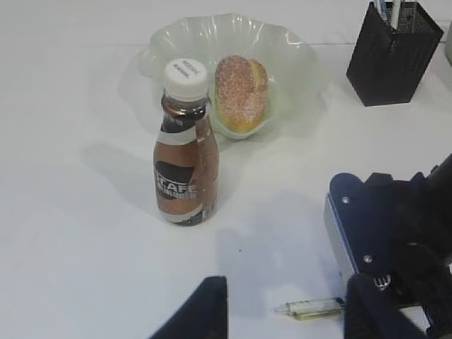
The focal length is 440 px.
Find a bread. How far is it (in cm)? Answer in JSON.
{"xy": [240, 91], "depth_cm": 49.3}
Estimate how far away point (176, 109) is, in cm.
33.7
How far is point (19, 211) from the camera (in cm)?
42.0
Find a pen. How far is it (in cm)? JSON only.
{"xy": [310, 306], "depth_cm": 40.1}
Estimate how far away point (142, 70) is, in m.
0.50
